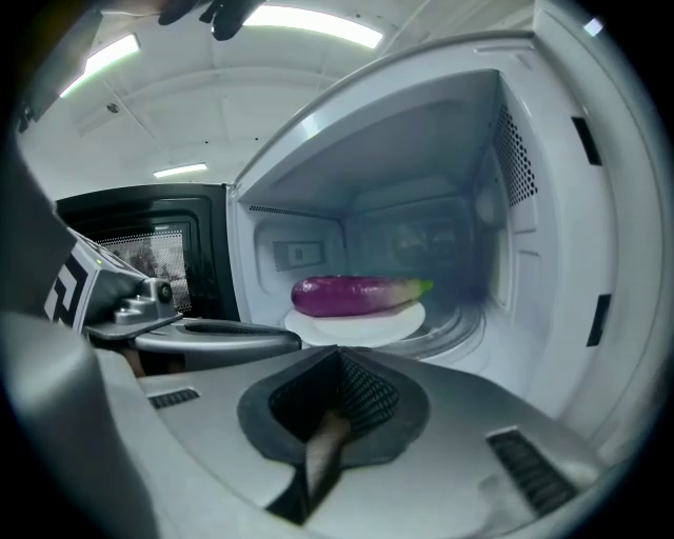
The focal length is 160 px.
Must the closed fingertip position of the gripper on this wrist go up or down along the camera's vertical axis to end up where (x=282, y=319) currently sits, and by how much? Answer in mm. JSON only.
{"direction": "down", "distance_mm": 29}

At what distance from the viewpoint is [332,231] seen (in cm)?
36.0

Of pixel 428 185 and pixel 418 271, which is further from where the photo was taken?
pixel 418 271

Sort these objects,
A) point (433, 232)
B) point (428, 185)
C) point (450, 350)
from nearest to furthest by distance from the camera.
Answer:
point (450, 350), point (428, 185), point (433, 232)

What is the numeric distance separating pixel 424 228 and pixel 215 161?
4317mm

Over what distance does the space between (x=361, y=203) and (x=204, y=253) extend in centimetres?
27.9

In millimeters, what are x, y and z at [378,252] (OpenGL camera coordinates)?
(91, 32, -349)

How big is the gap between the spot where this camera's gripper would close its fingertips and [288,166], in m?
0.148

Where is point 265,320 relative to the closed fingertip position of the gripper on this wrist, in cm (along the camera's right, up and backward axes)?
(-9.8, -2.6, -10.6)

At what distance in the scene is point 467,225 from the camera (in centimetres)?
22.6

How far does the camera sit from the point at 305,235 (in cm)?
30.7

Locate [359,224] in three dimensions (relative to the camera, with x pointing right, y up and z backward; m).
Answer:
(0.050, 0.097, -0.361)

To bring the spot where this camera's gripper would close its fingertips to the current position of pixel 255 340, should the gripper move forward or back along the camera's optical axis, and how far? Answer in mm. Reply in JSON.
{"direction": "back", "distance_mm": 21}

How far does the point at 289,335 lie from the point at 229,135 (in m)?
3.958

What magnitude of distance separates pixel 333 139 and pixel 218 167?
14.083 feet

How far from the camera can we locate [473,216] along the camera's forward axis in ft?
0.693

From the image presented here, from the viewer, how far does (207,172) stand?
2.734 m

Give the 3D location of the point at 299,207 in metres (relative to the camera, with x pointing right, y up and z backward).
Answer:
(-0.064, 0.098, -0.253)

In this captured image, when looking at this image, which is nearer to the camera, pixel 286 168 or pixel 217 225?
pixel 286 168

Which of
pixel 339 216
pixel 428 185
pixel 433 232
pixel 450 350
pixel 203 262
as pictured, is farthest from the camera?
pixel 339 216

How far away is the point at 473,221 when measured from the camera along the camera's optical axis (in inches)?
8.34

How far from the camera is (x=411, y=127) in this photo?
83 mm

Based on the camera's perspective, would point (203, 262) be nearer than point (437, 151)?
No

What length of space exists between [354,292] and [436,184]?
206 millimetres

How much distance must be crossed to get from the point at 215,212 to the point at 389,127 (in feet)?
0.719

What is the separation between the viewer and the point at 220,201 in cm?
17.9

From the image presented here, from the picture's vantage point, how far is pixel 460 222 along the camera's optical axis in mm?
232
